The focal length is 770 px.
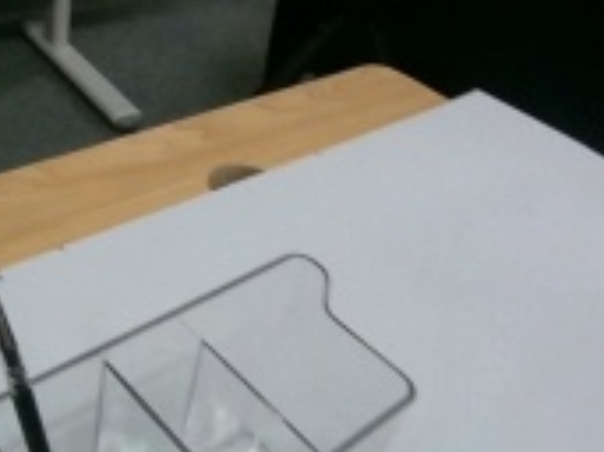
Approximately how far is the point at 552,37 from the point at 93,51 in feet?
3.608

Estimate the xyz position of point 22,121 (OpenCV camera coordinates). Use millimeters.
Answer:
(-602, -225, 1586)

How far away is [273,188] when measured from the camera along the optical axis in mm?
480

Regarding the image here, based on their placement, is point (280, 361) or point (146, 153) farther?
point (146, 153)

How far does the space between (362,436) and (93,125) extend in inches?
59.19

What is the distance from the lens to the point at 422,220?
490 millimetres

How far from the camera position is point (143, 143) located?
52.4 cm

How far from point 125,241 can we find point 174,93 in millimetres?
1466

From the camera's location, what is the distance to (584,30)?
1.296 metres

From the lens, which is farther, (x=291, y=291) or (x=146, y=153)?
(x=146, y=153)

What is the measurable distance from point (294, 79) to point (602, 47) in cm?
58.8

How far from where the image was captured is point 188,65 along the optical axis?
6.371ft

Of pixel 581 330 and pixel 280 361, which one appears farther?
pixel 581 330

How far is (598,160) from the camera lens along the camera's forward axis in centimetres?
60.6

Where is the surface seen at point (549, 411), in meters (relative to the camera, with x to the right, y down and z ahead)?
(0.116, 0.088, 0.388)

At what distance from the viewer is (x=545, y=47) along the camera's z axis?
1358 mm

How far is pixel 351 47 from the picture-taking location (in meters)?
1.616
